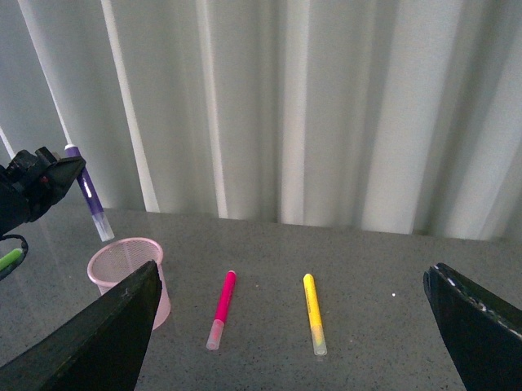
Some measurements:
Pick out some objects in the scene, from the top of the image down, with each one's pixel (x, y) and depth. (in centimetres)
1. green marker: [13, 256]; 56.8 cm
2. pink mesh cup: [115, 261]; 43.7 cm
3. pink marker: [213, 342]; 41.3 cm
4. yellow marker: [320, 348]; 40.0 cm

